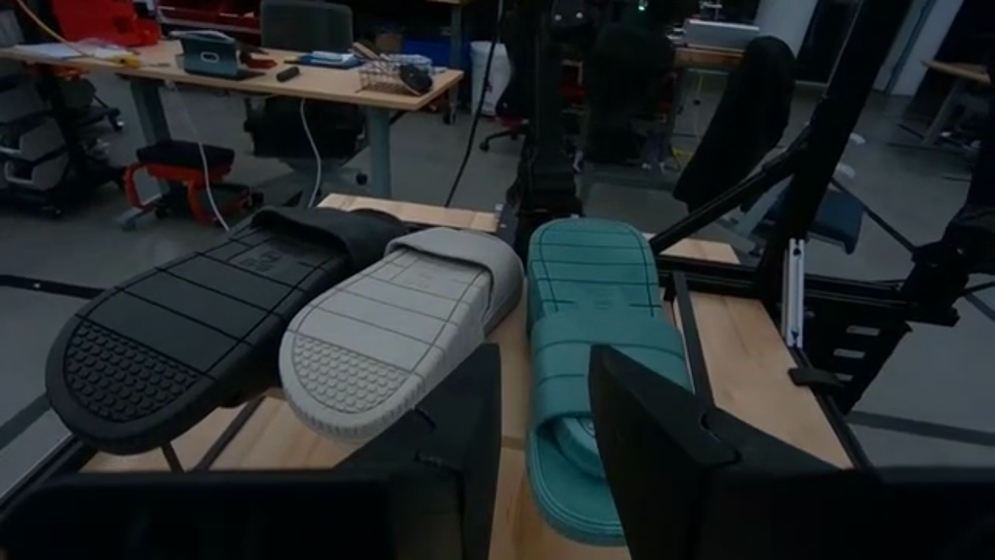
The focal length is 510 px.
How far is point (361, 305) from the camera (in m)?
0.33
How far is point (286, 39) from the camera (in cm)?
280.1
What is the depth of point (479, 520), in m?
0.07
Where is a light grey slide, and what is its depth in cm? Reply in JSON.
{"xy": [381, 336], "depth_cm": 30.8}
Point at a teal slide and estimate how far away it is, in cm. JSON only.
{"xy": [596, 305], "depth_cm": 35.5}
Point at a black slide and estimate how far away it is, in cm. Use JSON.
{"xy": [164, 352], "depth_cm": 27.6}
